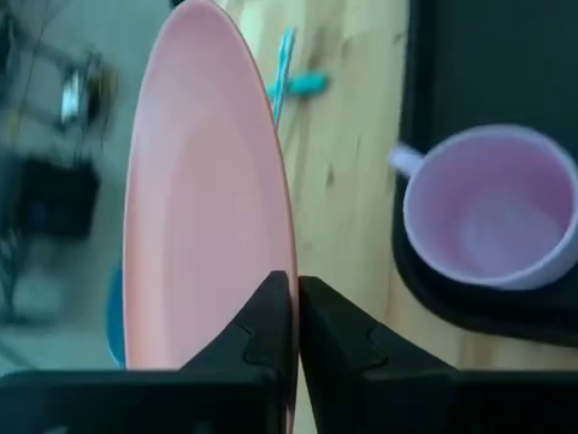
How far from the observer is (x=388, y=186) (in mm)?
360

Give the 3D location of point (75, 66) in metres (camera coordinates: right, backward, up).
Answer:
(-1.758, -3.064, 1.235)

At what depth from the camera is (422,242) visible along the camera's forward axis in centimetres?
23.7

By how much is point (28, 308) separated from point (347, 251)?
3.347 m

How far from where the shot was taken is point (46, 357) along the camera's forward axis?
2.765m

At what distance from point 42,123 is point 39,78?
0.349 metres

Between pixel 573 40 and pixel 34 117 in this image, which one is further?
pixel 34 117

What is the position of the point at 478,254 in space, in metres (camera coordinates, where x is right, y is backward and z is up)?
(0.136, -0.292, -0.027)

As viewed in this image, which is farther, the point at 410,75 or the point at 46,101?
the point at 46,101

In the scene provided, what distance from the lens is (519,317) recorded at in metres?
0.275

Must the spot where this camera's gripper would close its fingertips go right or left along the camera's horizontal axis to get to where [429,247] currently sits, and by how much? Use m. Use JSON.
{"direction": "right", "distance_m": 0.081}

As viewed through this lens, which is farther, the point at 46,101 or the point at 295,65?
the point at 46,101

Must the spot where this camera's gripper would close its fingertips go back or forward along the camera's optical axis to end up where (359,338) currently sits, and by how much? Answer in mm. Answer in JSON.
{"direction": "back", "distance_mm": 40}

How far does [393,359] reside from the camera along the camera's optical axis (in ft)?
0.204

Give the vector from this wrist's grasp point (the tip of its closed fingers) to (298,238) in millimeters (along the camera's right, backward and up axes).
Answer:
(8, -302, -2)

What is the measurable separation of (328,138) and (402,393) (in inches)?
15.05

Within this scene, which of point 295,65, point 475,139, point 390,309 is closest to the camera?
point 475,139

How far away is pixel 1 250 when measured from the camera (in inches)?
101.42

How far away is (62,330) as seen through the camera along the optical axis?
2.685 metres

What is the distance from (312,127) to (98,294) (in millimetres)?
2484

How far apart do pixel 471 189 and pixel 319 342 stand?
230 mm

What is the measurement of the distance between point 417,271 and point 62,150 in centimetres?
335.7

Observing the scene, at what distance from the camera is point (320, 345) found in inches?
3.10

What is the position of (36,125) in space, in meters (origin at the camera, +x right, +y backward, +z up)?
(-1.979, -2.893, 0.715)

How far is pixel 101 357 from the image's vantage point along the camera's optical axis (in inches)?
89.83

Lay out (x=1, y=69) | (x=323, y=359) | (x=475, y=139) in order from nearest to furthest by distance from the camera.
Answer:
(x=323, y=359) < (x=475, y=139) < (x=1, y=69)

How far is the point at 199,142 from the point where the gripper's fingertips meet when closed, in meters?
0.080
